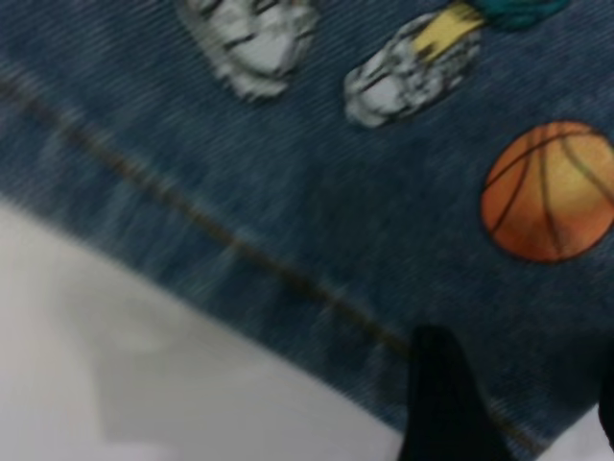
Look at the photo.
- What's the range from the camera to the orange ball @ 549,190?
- 11.7 centimetres
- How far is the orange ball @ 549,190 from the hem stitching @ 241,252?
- 6.2 centimetres
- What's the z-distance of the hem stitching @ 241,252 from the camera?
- 11.4 centimetres
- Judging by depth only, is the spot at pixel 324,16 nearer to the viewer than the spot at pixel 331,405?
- Yes
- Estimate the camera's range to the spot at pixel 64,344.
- 12.2 centimetres
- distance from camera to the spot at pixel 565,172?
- 11.7 centimetres
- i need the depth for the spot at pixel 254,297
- 11.7 centimetres
